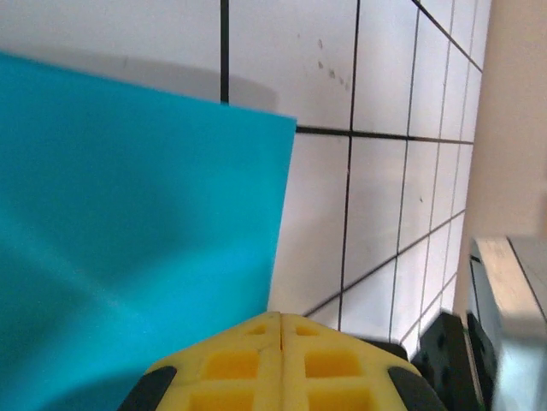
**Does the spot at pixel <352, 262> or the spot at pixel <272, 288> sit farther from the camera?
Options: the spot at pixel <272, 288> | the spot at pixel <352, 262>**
the spot at pixel <352, 262>

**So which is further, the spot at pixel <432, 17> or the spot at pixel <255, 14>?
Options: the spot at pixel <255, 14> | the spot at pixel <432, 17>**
the spot at pixel <432, 17>

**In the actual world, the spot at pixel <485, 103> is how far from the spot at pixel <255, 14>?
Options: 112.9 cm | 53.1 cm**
53.1 cm

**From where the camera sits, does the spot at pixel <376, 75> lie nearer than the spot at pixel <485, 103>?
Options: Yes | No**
Yes

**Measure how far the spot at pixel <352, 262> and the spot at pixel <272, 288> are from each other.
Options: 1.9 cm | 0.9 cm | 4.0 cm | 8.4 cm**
8.4 cm

